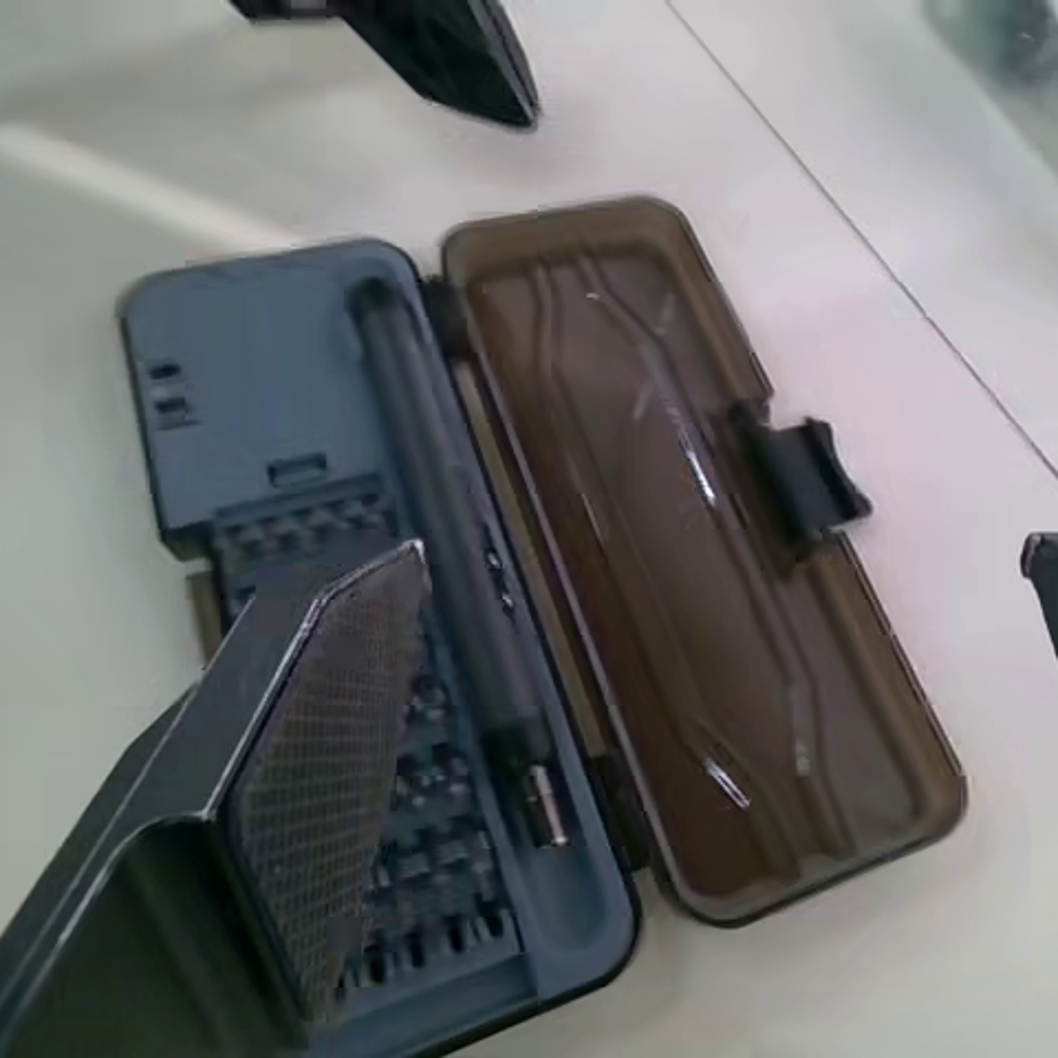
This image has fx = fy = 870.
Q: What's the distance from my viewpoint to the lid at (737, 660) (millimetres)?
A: 236
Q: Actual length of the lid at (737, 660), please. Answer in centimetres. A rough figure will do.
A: 22
